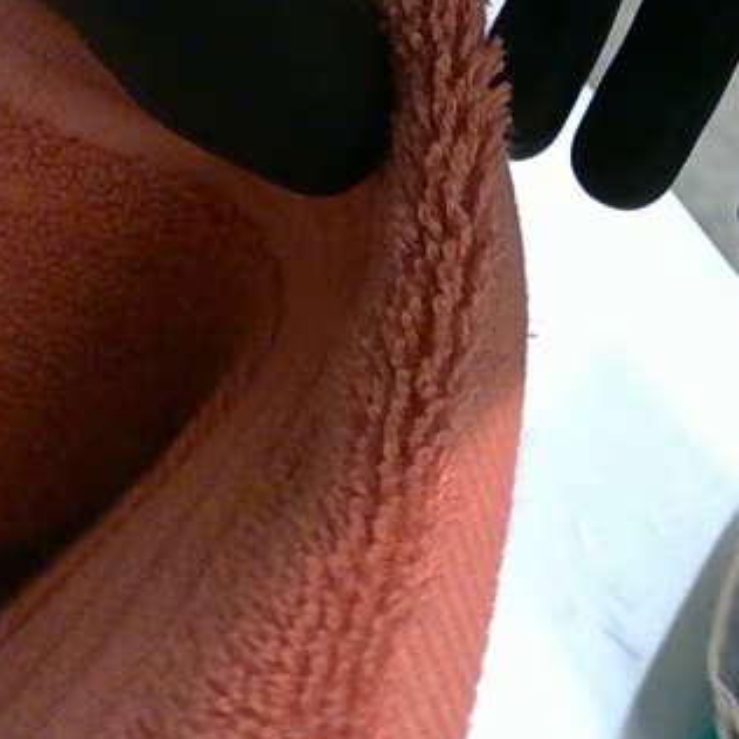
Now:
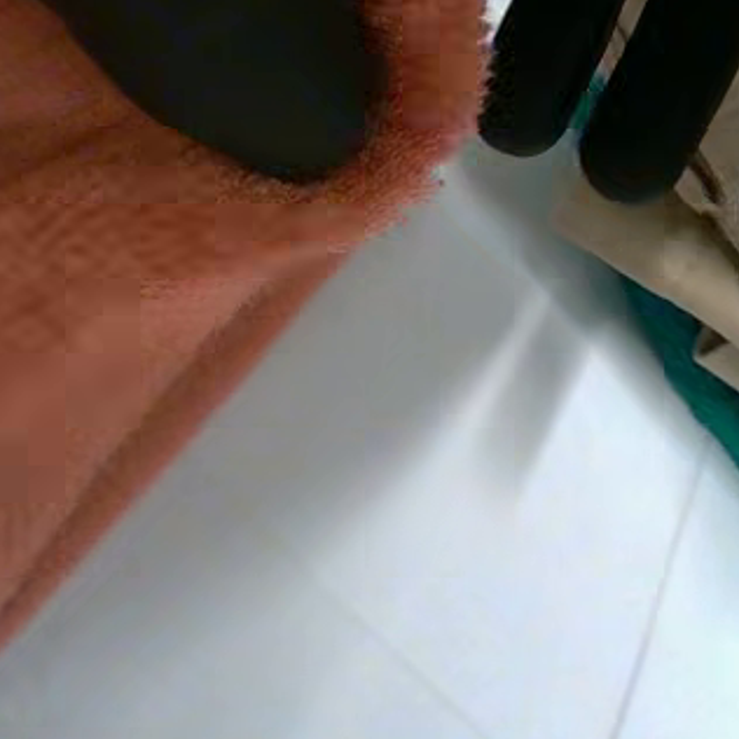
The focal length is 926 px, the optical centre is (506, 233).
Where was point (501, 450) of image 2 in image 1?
out of view
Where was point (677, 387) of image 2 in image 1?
out of view
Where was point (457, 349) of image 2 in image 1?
out of view
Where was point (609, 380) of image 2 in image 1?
out of view
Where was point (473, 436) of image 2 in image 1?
out of view
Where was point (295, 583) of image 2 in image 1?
out of view
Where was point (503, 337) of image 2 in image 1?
out of view
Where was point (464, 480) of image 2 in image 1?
out of view
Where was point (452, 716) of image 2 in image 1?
out of view
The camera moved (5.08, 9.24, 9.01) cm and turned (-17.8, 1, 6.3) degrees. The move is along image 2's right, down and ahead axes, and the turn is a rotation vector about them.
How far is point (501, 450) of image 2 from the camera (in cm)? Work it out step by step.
Match in image 1: out of view, so can't triangulate
Depth ≈ 17.9 cm
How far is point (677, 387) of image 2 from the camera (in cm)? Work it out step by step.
Match in image 1: out of view, so can't triangulate
Depth ≈ 22.4 cm
